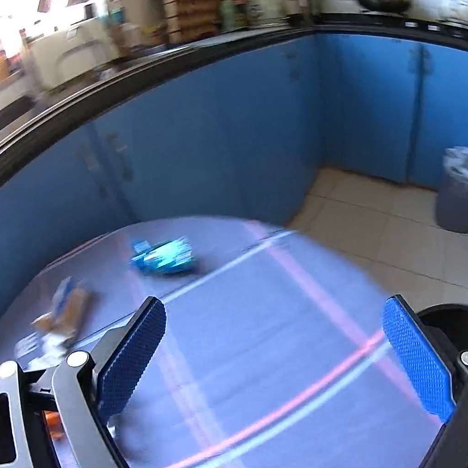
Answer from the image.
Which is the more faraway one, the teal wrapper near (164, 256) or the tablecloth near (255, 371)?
teal wrapper

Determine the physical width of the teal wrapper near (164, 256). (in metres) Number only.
0.037

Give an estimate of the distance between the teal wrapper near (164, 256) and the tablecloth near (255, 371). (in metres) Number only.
0.161

